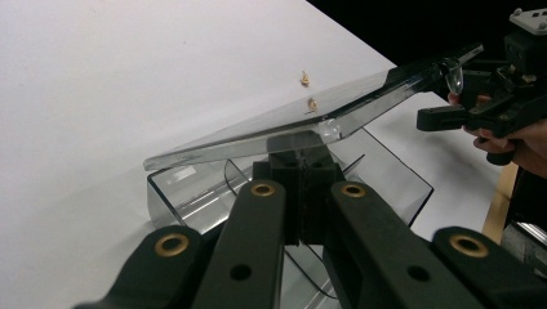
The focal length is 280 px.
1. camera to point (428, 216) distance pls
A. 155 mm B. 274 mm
B.
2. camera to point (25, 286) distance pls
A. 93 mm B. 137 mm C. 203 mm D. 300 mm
B.
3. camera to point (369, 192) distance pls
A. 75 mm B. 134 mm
A.
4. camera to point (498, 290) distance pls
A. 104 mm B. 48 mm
B.
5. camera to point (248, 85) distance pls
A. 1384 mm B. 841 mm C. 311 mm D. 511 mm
C.
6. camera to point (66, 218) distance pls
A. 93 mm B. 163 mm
B.
